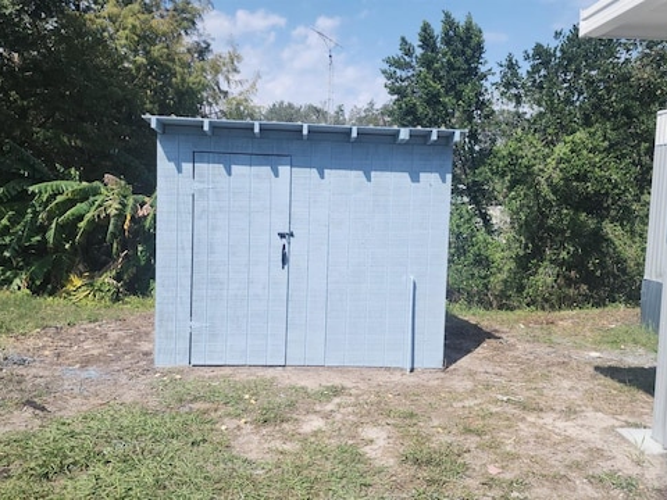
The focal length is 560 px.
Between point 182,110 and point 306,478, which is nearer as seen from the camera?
point 306,478

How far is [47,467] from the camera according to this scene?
11.4 ft

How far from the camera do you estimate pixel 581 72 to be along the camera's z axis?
54.1 feet

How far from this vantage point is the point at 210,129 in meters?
5.44

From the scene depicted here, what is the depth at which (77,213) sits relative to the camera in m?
9.46

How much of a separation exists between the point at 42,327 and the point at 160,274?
294cm

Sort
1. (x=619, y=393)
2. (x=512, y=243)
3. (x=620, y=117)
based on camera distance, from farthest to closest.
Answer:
(x=620, y=117) > (x=512, y=243) > (x=619, y=393)

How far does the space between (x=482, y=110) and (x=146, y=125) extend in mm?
10199

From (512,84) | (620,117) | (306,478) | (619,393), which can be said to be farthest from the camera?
(512,84)

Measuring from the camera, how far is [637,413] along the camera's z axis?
4861 mm

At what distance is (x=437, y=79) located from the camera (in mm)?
17579

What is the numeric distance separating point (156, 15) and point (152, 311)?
604 inches

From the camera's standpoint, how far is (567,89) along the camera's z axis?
658 inches

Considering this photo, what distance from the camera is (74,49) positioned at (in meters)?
13.5

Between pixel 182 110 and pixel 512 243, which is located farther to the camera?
pixel 182 110

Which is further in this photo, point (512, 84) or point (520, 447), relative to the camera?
point (512, 84)

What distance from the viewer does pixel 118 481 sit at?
11.0 feet

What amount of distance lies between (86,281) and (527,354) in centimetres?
727

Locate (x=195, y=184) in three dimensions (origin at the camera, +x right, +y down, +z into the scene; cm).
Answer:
(-137, -65, 552)

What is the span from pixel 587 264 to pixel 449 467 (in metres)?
8.72

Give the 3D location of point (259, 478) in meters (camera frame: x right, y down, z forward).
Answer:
(-0.46, 1.42, 3.46)

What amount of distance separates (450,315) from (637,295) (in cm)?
458

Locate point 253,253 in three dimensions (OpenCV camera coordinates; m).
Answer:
(-0.81, 0.03, 5.64)
